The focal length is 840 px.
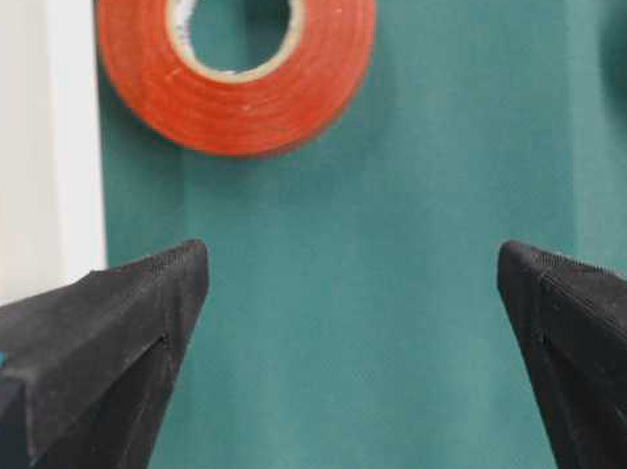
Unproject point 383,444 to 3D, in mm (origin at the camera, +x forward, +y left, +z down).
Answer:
(238, -20, 60)

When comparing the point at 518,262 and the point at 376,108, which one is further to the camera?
the point at 376,108

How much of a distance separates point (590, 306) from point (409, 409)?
0.128 m

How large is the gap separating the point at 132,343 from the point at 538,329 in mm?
68

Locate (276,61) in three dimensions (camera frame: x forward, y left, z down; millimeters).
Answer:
(223, 10, -46)

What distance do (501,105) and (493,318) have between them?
0.201 feet

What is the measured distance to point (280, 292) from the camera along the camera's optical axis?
24.0 cm

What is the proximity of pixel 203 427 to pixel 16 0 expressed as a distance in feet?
0.438

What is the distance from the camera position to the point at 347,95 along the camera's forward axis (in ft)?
0.734

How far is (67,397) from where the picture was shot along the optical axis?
106mm

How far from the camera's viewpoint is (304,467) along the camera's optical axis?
0.238m

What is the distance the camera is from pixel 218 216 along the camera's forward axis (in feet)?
0.789

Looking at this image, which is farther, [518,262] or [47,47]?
[47,47]

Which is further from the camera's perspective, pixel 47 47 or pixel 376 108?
pixel 376 108

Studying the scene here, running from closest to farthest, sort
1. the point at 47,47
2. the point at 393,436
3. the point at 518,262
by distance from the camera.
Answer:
1. the point at 518,262
2. the point at 47,47
3. the point at 393,436

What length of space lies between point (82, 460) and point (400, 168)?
137 millimetres

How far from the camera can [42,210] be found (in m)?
0.239

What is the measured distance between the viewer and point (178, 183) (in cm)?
24.1

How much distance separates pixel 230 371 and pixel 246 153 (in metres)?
0.063

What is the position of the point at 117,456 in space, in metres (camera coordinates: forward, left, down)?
(0.130, 0.030, 0.034)

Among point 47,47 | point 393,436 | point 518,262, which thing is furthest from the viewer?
point 393,436

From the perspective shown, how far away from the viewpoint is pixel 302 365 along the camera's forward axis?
0.785 feet

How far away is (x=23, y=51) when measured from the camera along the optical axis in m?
0.240
